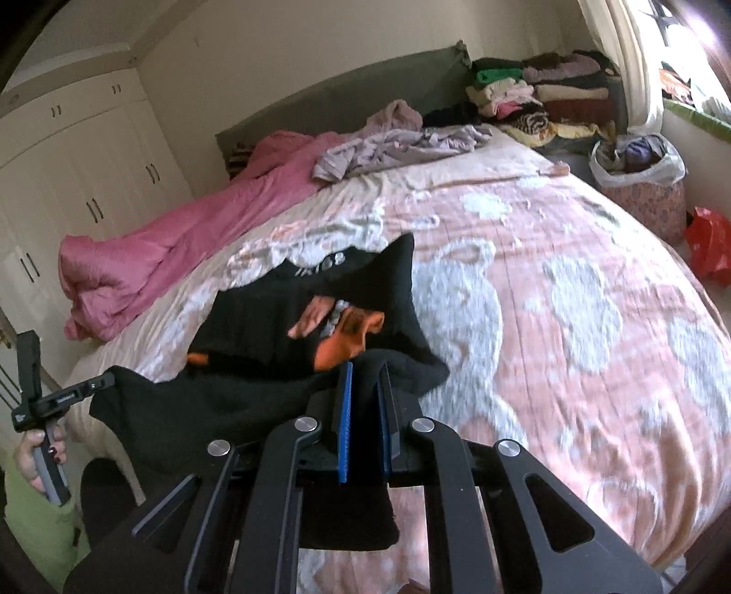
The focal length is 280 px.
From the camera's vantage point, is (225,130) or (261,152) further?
(225,130)

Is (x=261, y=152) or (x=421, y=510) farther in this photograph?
(x=261, y=152)

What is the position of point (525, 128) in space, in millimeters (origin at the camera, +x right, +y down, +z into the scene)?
(858, -908, 1093)

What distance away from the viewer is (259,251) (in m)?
0.648

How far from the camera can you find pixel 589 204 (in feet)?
1.217

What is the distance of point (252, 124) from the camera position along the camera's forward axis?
6.006 ft

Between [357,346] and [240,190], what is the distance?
1032 mm

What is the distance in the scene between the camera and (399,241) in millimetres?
370

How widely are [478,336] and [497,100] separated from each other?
1.575m

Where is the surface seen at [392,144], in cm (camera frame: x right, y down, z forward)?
(11.2, -59.5, 95.6)

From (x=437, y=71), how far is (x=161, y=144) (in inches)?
105.81

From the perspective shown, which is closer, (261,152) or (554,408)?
(554,408)

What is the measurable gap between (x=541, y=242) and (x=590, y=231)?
97mm

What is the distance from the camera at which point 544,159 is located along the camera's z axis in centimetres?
63.8

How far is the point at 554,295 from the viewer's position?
0.256 m

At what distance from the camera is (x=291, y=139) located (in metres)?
1.616

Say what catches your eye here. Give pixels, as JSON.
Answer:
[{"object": "lined basket", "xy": [639, 188]}]

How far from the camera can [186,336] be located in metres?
0.474
